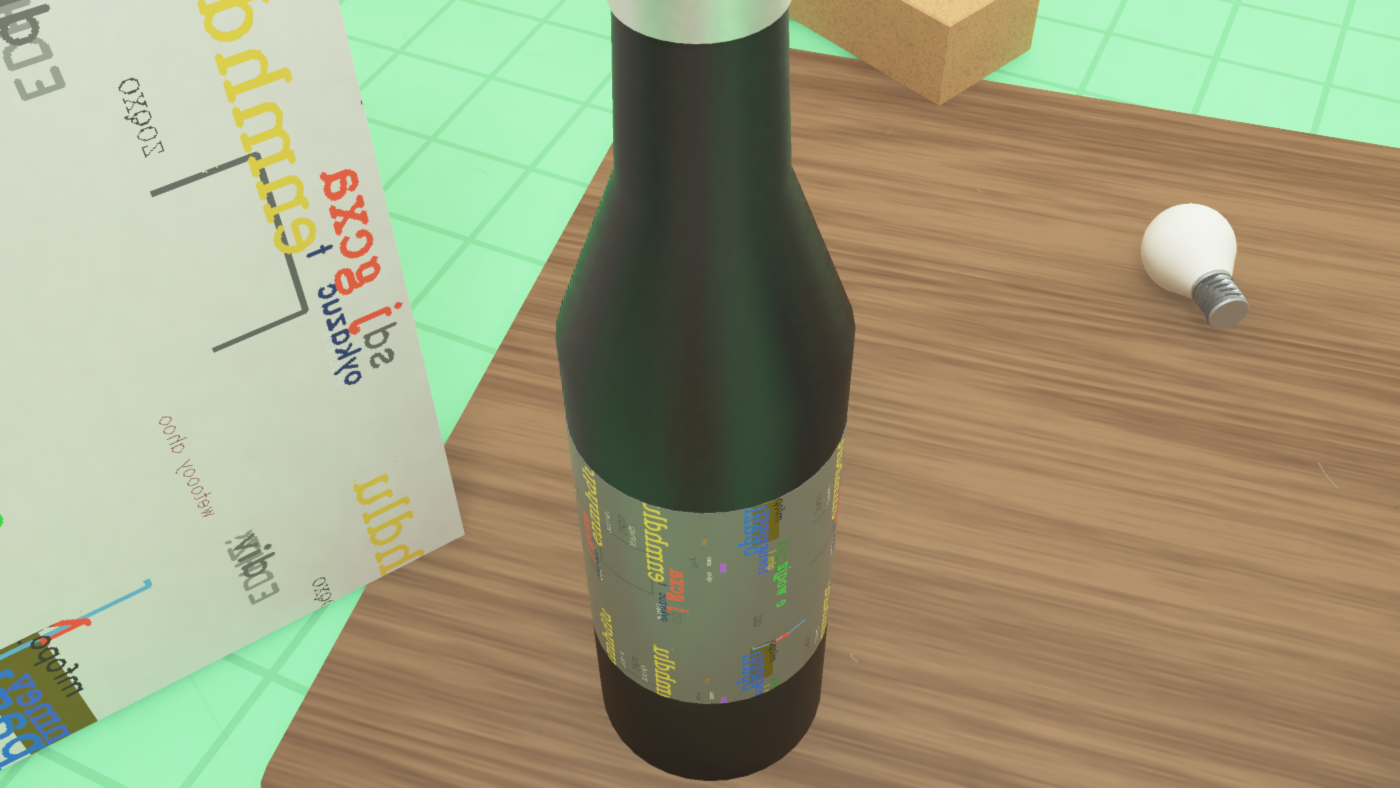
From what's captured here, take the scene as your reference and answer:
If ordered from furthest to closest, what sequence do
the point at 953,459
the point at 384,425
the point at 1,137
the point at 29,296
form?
the point at 953,459 → the point at 384,425 → the point at 29,296 → the point at 1,137

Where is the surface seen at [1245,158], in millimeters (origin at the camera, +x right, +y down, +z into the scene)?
(205, -89, 529)

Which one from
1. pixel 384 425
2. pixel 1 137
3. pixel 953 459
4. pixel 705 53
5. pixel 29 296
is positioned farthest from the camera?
pixel 953 459

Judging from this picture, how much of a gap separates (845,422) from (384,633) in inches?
6.67

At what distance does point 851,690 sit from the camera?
382 mm

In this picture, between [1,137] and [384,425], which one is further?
[384,425]

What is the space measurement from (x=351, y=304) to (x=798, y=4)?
313mm

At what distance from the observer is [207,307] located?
312 millimetres

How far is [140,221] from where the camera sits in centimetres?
28.9

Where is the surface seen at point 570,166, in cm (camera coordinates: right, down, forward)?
(-4.9, -8.7, 53.6)

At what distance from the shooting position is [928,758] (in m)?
0.368

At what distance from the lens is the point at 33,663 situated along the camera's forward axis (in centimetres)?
35.1

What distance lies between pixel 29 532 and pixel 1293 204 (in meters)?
0.427

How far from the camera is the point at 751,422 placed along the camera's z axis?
26.1 cm

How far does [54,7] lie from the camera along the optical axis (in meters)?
0.252

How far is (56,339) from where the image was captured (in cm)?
29.5

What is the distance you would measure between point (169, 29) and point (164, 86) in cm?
1.2

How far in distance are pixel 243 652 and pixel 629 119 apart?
0.762ft

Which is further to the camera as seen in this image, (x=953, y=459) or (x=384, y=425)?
(x=953, y=459)

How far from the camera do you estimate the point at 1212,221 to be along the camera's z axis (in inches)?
18.18

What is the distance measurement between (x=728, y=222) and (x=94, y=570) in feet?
0.646

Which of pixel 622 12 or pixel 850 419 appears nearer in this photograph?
pixel 622 12

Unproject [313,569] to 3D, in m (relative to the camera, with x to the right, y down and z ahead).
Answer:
(-0.107, 0.048, 0.389)
